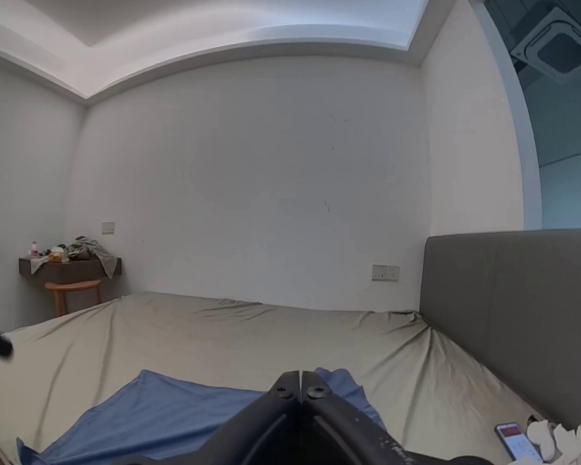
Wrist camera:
[request] I'm trying to tell which is farther from the camera, pixel (264, 171) or pixel (427, 289).
[reply] pixel (264, 171)
[request] What's the 3D distance pixel (427, 289) to pixel (209, 268)?
[reply] 141 centimetres
[request] Tell me how far into the scene pixel (359, 367) sits, measured from the camera.
[reply] 71 centimetres
[request] How far do you reckon pixel (264, 171) is from pixel (428, 262)?
[reply] 118 centimetres
[request] What's the range from the camera to pixel (209, 268)?
[reply] 160 centimetres
